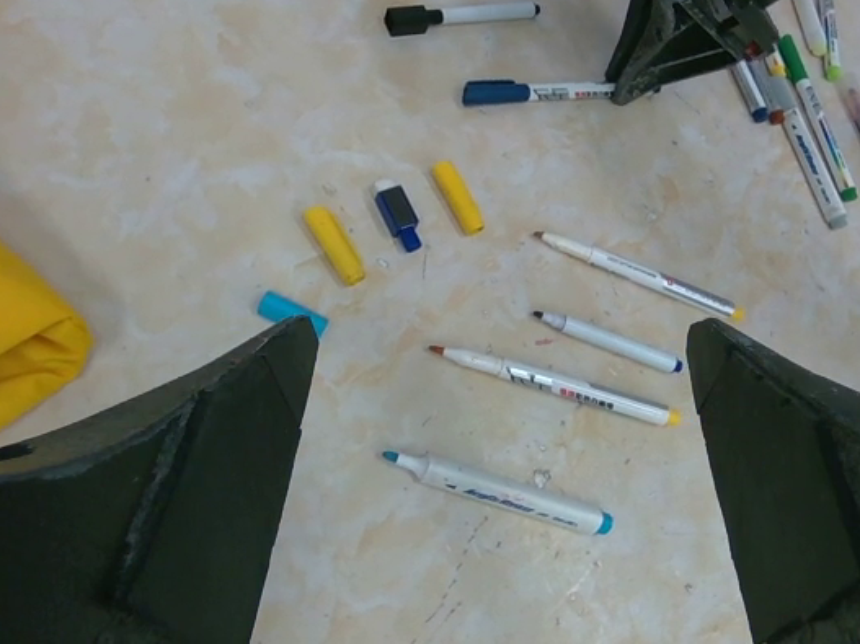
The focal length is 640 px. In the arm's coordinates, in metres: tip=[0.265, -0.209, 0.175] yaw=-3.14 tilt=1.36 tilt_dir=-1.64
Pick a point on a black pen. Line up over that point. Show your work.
Black pen: at (459, 17)
Spot straight below the gripper: (399, 451)
Error right in the picture ≈ 0.013 m
Error up in the picture ≈ 0.256 m
Picture right, in the arm's axes = (cos(yaw), sin(yaw)) = (cos(-3.14), sin(-3.14)) = (-1.000, -0.002)
Picture up, in the arm's axes = (-sin(yaw), cos(yaw)) = (0.002, -1.000)
Move = error right * picture right + error up * picture up = 0.013 * (-1.000, -0.002) + 0.256 * (0.002, -1.000) = (-0.012, -0.256) m
Target = tip + move = (0.265, -0.209) + (-0.012, -0.256) = (0.253, -0.465) m
Length of the move = sqrt((-0.012)^2 + (-0.256)^2) = 0.256 m
Lined up before moving (within 0.02 m)? 0.256 >= 0.02, so no
